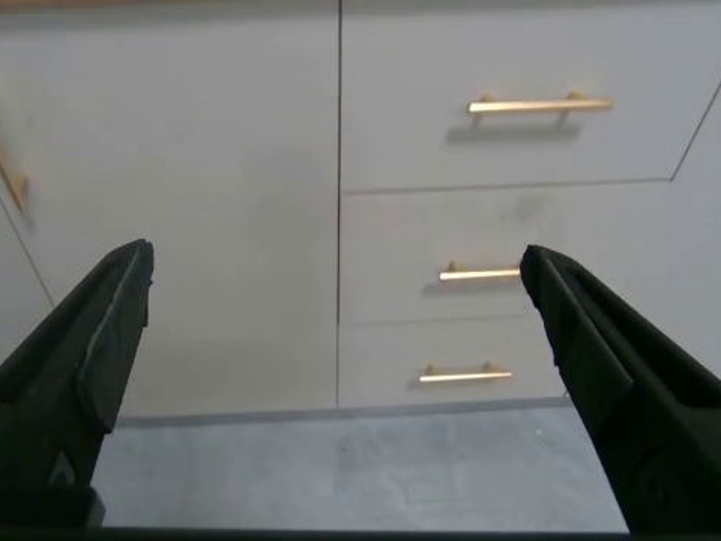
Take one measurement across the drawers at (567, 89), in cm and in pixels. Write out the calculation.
Real size ≈ 37.4 cm
Endpoints: (342, 97), (716, 84)
Size in pixels = √((716 − 342)² + (97 − 84)²) = 374 px
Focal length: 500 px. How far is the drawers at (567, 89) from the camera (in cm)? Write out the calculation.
Depth = focal length × real size / size in pixels = 500 × 37.4 / 374 = 50.0 cm
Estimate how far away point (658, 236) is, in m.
0.62
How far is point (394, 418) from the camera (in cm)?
89.8
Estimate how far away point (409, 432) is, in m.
0.88
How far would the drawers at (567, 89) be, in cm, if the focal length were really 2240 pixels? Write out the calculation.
Depth = focal length × real size / size in pixels = 2240 × 37.4 / 374 = 224.0 cm
